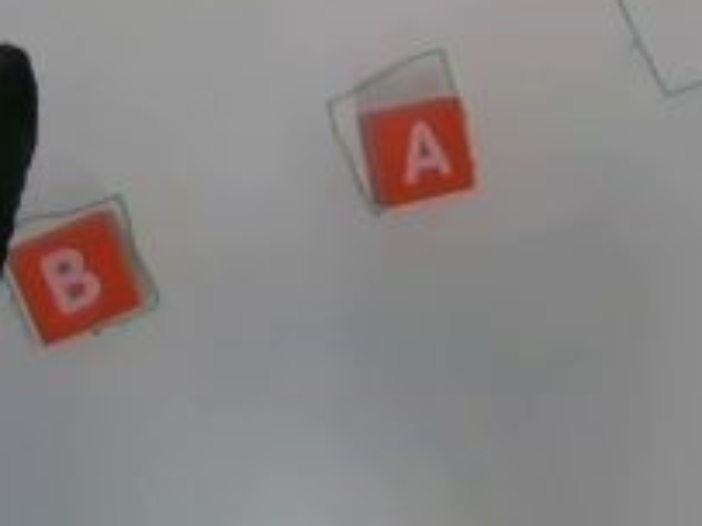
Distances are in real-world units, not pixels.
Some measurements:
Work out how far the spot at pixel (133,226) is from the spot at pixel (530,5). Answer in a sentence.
The spot at pixel (133,226) and the spot at pixel (530,5) are 5.8 inches apart.
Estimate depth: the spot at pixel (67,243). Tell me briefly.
The spot at pixel (67,243) sits 12.5 inches from the camera.
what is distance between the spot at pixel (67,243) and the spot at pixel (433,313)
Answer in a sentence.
The spot at pixel (433,313) lies at a distance from the spot at pixel (67,243) of about 4.7 inches.
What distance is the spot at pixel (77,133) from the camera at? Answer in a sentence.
Along the camera's viewing axis, the spot at pixel (77,133) is 13.0 inches out.
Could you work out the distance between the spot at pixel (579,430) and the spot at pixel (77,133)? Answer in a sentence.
The estimated distance from the spot at pixel (77,133) to the spot at pixel (579,430) is 7.6 inches.
